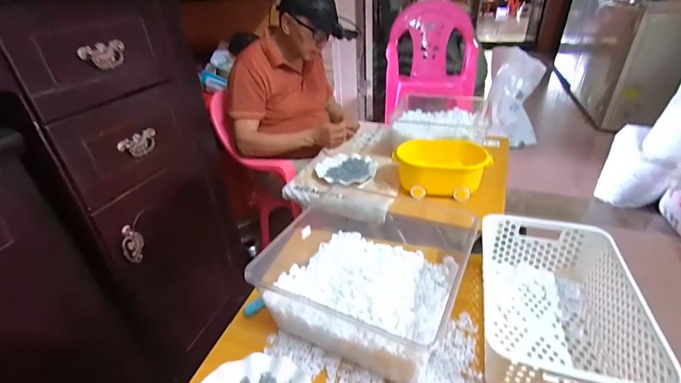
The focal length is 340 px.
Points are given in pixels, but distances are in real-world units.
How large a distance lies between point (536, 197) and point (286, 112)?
1.238 meters

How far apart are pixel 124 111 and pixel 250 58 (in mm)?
578

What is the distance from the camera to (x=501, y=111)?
2249 millimetres

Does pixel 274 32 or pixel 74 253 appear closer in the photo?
pixel 74 253

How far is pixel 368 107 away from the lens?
2.718 m

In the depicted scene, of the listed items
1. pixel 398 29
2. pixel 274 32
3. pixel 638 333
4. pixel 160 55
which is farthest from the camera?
pixel 398 29

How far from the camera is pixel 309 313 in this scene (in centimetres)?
52.8

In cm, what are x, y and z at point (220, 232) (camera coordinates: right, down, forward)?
(-34.9, 11.9, 99.0)

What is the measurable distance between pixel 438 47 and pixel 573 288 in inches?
88.18

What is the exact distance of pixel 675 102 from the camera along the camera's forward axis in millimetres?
1471

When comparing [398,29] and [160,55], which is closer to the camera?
[160,55]

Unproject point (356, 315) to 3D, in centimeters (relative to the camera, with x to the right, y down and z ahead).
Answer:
(2.5, 19.2, 52.9)

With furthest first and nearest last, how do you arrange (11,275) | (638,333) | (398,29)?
(398,29)
(11,275)
(638,333)

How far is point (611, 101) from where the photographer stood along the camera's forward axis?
227.6 cm

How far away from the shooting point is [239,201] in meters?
1.652

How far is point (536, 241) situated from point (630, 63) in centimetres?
223.4

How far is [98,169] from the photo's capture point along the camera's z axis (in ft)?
2.101

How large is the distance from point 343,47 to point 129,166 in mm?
2092

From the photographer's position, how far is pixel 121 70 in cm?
65.4

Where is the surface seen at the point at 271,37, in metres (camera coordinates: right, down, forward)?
(-0.249, -0.554, 1.226)

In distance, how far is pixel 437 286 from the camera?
2.044ft

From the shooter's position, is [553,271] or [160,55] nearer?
[553,271]

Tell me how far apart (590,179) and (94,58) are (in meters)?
2.379
